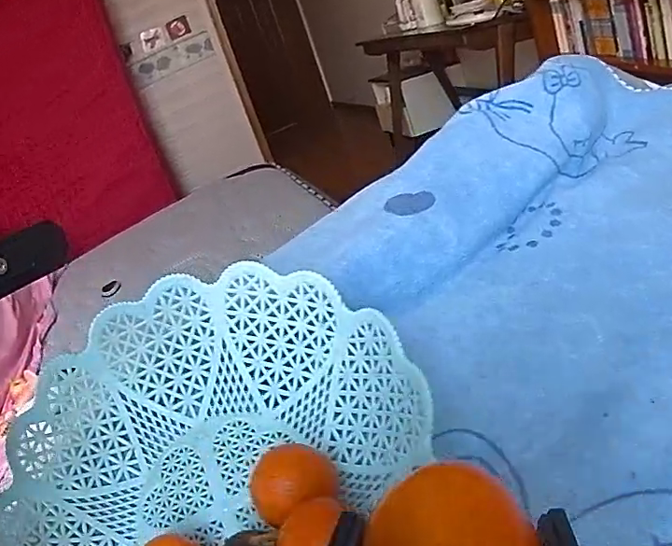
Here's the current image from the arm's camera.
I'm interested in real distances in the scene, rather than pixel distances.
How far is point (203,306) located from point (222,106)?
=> Approximately 3525 millimetres.
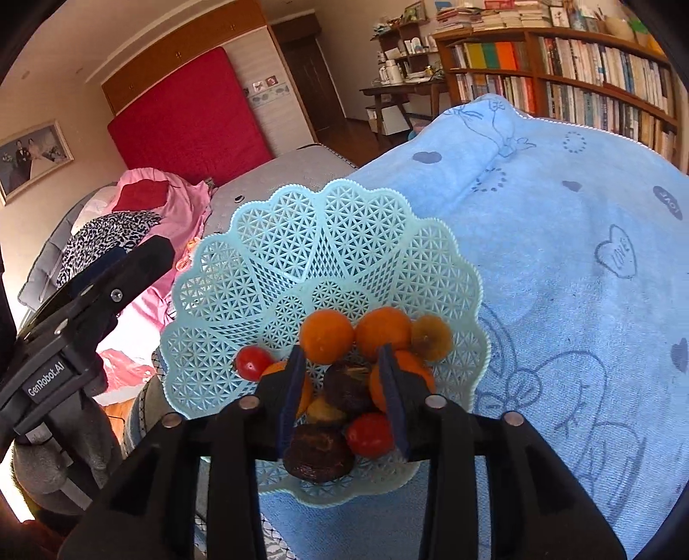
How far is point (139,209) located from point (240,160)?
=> Approximately 1760 millimetres.
